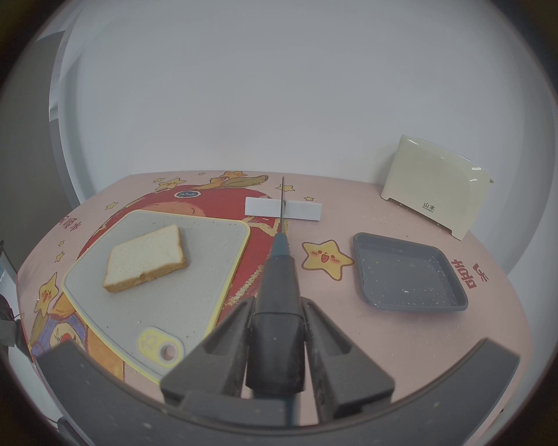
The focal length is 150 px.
Question: Depth to the point at (357, 129), please. Tell me briefly.
Answer: The distance from the camera to the point at (357, 129) is 12.1 inches.

Question: Is the point at (389, 192) in front of the point at (237, 277), as seen from the camera?
Answer: nope

Question: At what distance from the camera does the point at (381, 116) appear? Tell me briefly.
Answer: The point at (381, 116) lies at roughly 10.9 inches from the camera.

Question: I want to know how far the point at (299, 129) is from the camera. Tell me briefly.
Answer: The point at (299, 129) has a depth from the camera of 12.8 inches.

